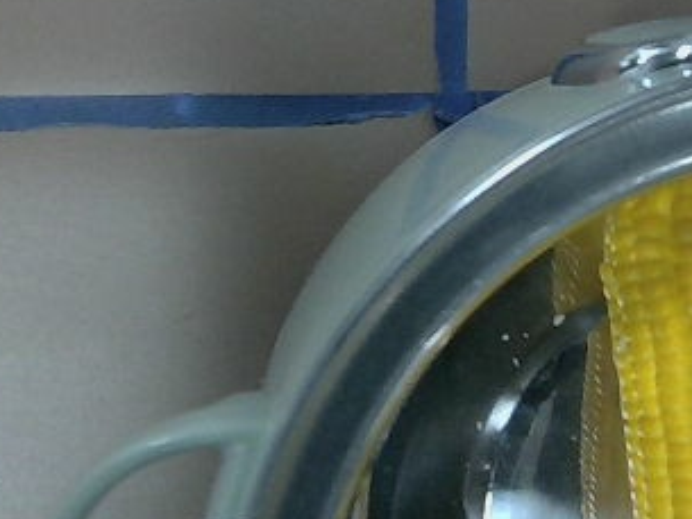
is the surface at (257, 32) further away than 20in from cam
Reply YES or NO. NO.
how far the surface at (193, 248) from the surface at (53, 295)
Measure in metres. 0.046
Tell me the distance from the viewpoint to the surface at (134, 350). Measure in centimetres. 34.9
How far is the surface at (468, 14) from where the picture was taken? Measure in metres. 0.333
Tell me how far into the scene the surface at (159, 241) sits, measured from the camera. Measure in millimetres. 345
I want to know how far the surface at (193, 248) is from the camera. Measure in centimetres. 34.5
